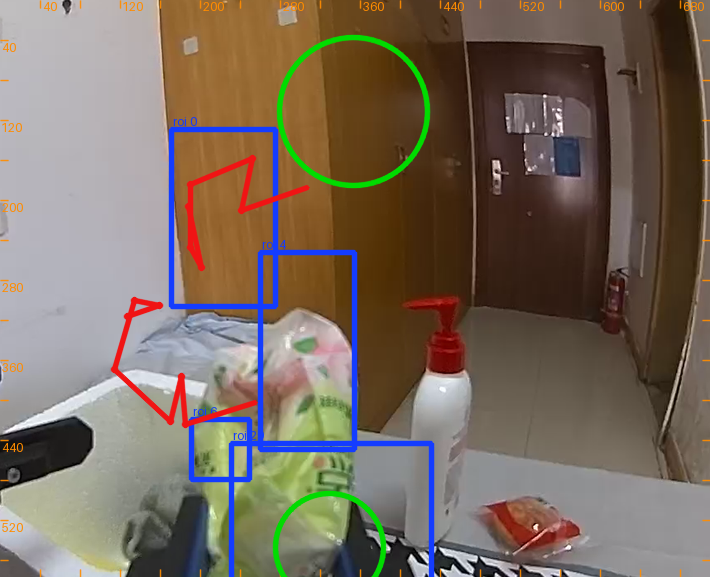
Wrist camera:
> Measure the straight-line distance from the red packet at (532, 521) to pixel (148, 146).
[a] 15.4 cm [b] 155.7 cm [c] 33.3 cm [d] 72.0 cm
[b]
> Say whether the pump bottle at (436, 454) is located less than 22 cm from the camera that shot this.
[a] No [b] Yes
[a]
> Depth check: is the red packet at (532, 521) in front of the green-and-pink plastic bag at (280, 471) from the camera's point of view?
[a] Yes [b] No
[b]
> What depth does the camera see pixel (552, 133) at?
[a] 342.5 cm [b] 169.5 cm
[a]
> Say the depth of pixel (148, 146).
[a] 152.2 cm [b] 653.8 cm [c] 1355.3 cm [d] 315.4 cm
[a]
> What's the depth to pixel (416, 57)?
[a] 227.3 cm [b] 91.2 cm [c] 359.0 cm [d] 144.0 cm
[a]
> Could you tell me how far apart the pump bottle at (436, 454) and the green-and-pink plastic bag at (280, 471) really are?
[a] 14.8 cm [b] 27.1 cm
[b]
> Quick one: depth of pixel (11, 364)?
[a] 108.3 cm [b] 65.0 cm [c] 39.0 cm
[a]
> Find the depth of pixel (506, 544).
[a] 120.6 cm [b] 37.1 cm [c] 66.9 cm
[b]
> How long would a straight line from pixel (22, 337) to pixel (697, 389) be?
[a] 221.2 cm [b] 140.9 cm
[a]
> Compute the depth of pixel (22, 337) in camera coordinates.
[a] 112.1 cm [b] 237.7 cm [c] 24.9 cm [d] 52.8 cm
[a]
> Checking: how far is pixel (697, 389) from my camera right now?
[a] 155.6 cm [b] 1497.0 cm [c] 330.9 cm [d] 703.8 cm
[a]
